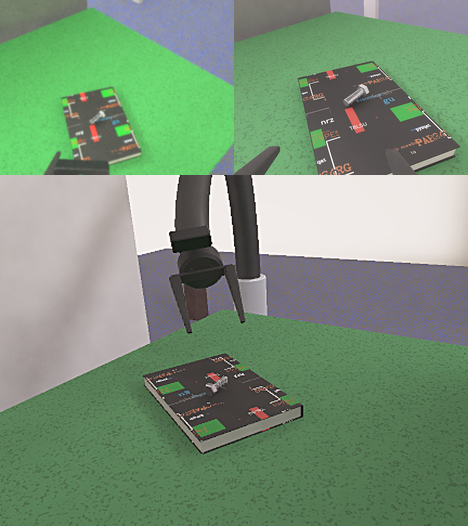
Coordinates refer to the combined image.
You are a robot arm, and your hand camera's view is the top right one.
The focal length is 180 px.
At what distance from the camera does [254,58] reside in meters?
0.425

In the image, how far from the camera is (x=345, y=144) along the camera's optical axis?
7.62 inches

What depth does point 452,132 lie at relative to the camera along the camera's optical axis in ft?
0.719

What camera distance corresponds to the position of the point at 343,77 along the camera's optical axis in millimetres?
299

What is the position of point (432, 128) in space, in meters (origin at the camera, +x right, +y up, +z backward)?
(0.089, -0.044, -0.205)

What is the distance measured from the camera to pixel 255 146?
0.719ft

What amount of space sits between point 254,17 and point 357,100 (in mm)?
511

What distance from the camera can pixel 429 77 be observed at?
31.6 cm

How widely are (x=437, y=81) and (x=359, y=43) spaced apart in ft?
0.708

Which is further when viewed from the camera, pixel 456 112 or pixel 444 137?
pixel 456 112

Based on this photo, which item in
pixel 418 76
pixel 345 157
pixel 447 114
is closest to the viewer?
pixel 345 157

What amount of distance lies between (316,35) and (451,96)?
386mm

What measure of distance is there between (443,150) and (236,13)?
24.53 inches

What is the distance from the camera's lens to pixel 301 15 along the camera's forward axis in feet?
2.256

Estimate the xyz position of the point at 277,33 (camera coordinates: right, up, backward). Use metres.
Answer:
(-0.226, 0.165, -0.559)

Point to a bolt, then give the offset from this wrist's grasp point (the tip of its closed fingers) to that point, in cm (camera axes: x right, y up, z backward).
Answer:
(356, 95), offset (2.1, 3.5, -11.0)

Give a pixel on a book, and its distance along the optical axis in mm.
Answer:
(368, 123), 215 mm

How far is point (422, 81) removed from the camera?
0.306 metres

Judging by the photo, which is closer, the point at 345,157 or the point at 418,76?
the point at 345,157
